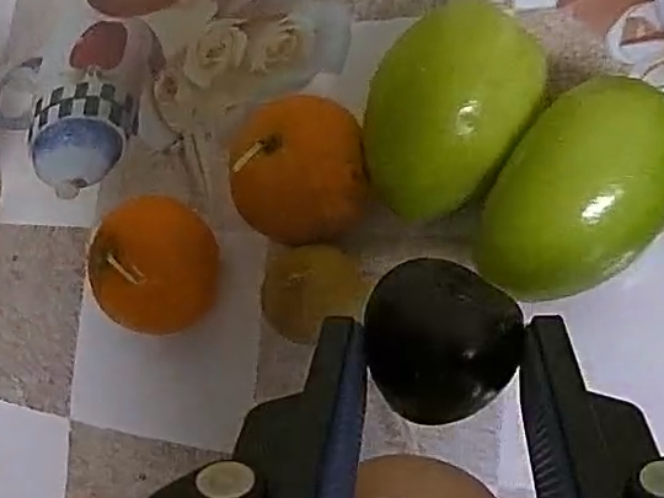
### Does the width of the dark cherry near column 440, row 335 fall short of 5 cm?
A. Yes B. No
A.

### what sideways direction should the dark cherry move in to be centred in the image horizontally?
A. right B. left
B.

